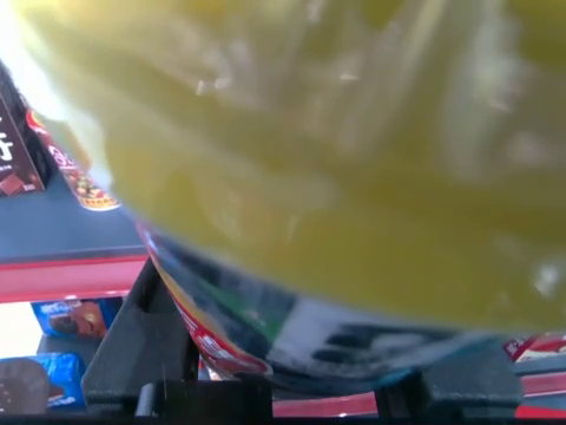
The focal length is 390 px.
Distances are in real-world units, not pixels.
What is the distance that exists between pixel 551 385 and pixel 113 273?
2.515ft

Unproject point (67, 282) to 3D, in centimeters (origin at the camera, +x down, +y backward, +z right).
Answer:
(6.8, -35.0, -20.8)

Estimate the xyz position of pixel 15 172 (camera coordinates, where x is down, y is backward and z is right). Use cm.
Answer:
(-4.2, -38.1, -28.4)

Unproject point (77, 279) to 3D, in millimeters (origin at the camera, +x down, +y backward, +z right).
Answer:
(64, -351, -199)

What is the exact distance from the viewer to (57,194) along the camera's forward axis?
40.2 centimetres

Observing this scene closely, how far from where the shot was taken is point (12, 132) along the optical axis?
1.161 feet

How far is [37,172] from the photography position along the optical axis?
39.0 cm

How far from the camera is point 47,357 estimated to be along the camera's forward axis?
0.589 m

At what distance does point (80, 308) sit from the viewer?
705 mm

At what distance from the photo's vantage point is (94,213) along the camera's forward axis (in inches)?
15.20

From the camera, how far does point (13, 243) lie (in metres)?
0.348

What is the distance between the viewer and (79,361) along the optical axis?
2.008 feet

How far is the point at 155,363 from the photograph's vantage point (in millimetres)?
67

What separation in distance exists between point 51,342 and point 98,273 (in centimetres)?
51.2
